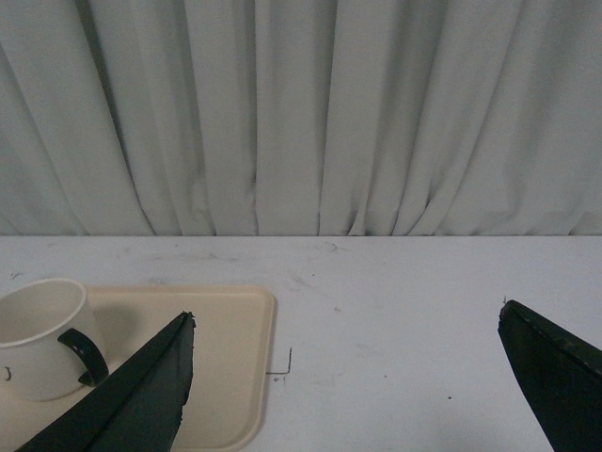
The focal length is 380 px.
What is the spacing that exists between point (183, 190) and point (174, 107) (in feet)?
0.43

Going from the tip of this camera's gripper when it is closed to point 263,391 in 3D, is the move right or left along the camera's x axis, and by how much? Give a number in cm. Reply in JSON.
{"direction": "left", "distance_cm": 4.5}

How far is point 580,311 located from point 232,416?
1.464ft

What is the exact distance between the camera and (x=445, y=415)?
356mm

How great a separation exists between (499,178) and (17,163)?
0.72 metres

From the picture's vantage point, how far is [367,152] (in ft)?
1.70

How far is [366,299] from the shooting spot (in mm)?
497

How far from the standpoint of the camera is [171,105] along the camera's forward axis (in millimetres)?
485

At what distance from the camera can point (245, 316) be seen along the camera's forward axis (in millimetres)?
470

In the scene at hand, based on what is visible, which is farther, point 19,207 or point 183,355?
point 19,207

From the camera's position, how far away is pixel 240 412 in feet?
1.17

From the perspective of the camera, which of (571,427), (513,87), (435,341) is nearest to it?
(571,427)

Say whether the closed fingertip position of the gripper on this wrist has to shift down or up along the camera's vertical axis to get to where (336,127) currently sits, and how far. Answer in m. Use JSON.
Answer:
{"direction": "up", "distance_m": 0.161}

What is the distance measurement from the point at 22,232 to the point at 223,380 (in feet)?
1.64

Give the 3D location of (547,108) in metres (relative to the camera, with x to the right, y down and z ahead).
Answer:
(0.322, -0.160, 0.486)

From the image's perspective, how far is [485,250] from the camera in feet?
1.95

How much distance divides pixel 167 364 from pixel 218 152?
18.37 inches

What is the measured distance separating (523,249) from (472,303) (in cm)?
17.9

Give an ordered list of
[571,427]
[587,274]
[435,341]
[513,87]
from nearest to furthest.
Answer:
[571,427] → [435,341] → [513,87] → [587,274]

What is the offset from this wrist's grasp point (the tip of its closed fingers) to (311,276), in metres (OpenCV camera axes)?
(0.007, 0.043, 0.442)

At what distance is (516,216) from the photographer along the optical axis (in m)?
0.60

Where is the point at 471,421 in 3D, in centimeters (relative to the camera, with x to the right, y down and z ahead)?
(16.0, 18.0, 35.0)

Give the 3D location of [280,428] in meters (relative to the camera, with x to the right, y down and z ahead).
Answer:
(-0.020, 0.184, 0.346)

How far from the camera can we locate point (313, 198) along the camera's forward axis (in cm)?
58.3

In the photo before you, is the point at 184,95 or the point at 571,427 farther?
the point at 184,95

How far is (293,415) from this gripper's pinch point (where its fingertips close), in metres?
0.30
